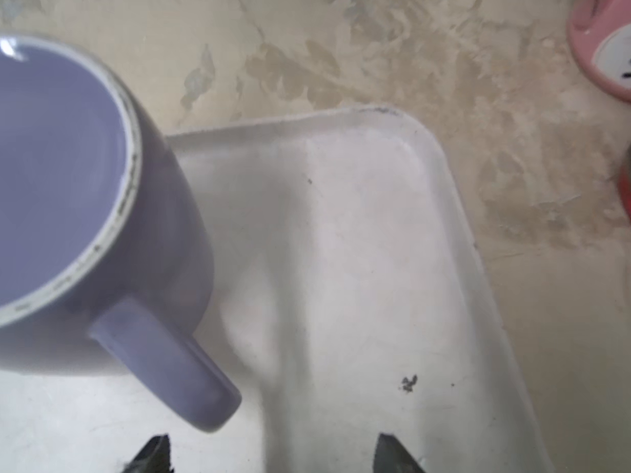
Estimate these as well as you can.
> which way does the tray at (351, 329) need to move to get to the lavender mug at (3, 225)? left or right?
left
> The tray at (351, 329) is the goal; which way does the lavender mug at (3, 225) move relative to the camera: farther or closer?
farther
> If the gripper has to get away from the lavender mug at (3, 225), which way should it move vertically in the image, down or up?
down
